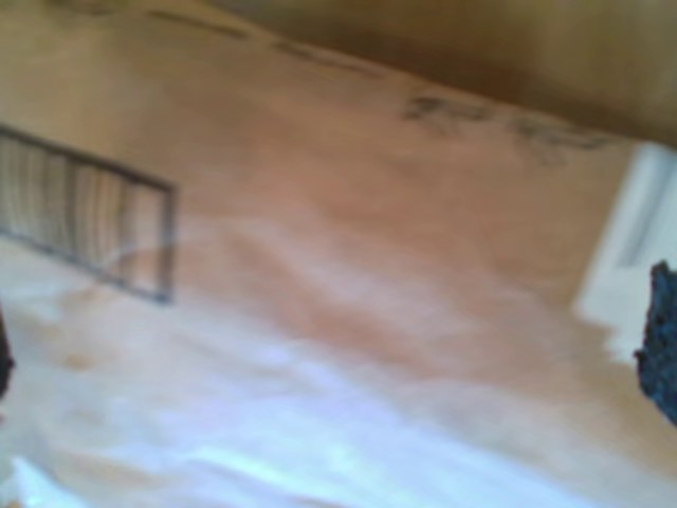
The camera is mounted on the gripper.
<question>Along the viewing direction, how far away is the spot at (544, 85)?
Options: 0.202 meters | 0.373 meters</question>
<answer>0.202 meters</answer>
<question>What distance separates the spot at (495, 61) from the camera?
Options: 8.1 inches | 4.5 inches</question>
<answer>8.1 inches</answer>
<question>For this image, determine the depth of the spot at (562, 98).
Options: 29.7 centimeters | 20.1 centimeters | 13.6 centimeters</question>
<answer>20.1 centimeters</answer>
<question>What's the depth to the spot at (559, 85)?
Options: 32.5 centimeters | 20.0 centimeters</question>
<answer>20.0 centimeters</answer>
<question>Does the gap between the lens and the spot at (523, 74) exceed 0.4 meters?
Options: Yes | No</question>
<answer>No</answer>
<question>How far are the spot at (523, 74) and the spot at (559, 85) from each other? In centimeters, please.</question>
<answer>1.1 centimeters.</answer>
